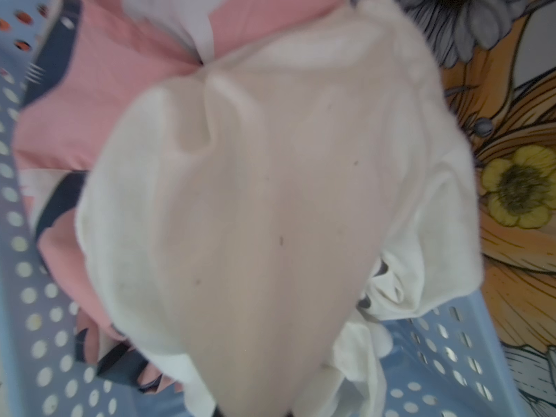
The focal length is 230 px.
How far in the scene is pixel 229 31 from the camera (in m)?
0.132

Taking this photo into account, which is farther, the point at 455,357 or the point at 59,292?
the point at 455,357

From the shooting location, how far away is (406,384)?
202 millimetres

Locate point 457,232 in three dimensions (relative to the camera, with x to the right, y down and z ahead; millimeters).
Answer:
(95, 13, 137)

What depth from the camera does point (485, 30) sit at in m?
0.205

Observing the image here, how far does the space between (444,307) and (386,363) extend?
0.085 metres

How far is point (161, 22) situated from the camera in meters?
0.123

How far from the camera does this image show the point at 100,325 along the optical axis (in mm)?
131

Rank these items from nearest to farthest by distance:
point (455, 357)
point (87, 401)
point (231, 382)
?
point (231, 382)
point (87, 401)
point (455, 357)

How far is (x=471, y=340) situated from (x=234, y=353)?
0.466ft

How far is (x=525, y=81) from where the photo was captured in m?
0.191

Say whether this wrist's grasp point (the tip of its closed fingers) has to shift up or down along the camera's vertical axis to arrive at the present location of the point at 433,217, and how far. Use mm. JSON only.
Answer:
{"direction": "up", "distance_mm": 49}

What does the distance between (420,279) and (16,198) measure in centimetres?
25.0

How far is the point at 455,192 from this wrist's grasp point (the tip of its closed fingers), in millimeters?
127

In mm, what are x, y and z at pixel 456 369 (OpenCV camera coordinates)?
(116, 99, 163)

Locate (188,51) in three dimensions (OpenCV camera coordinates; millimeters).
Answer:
(-52, -84, 133)

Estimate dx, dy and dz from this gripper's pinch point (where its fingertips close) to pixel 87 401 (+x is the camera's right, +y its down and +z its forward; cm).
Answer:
(-11.2, 6.2, 4.1)

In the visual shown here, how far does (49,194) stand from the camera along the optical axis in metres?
0.123

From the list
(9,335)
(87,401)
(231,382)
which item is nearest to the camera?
(231,382)

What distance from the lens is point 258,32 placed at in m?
0.134

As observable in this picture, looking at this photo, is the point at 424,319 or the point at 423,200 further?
the point at 424,319

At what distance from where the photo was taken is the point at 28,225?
127 millimetres

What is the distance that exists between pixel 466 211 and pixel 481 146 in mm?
130

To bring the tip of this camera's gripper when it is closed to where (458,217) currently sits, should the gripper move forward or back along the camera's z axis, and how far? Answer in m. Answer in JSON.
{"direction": "forward", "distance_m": 0.044}

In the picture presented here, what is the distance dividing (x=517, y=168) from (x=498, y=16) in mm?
105

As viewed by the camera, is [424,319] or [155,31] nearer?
[155,31]

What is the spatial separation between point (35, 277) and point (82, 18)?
5.38 inches
